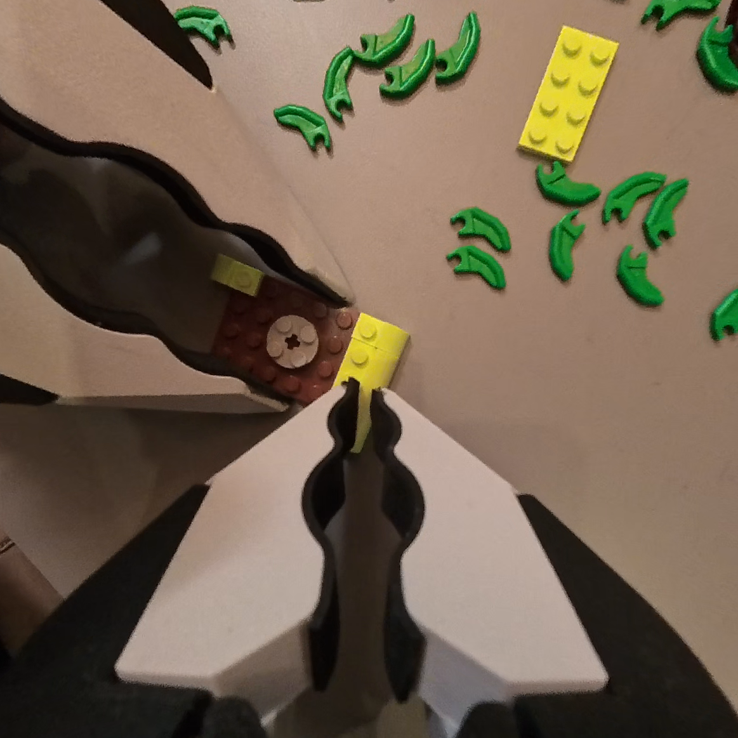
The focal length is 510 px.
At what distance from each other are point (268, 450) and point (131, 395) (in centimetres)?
4.3

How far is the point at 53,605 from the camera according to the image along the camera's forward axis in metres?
0.195

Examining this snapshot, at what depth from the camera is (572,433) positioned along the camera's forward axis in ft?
0.515

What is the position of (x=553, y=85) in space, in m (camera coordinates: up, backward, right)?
(0.076, -0.157, 0.052)

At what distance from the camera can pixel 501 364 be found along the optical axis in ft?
0.522

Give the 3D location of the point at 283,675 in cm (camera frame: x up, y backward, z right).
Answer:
(-4.2, -6.3, -1.1)

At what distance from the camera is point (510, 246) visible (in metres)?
0.160

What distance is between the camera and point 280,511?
0.285ft

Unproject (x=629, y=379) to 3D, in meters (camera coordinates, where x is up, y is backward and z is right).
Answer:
(-0.005, -0.156, 0.079)

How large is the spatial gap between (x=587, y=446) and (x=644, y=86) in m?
0.103

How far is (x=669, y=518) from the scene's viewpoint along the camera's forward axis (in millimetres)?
154

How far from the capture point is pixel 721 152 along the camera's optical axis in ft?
0.509

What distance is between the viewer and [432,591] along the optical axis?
7.1cm

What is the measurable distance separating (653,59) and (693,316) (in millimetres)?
72

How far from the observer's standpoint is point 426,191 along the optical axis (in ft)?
0.532
